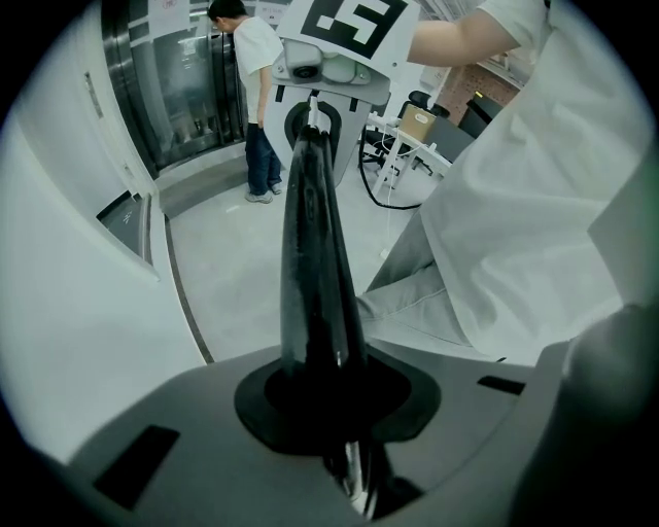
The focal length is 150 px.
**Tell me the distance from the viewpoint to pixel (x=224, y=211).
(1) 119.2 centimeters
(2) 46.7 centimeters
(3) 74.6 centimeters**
1

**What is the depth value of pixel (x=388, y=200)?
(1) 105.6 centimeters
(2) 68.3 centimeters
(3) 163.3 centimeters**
3

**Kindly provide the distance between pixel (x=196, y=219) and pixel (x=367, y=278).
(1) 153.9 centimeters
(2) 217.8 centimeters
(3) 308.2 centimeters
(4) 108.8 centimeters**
1

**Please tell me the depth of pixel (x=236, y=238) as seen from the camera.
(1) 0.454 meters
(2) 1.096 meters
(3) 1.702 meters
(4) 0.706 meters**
2

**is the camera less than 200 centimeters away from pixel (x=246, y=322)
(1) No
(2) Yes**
2

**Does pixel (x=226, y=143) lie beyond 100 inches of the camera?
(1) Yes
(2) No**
2

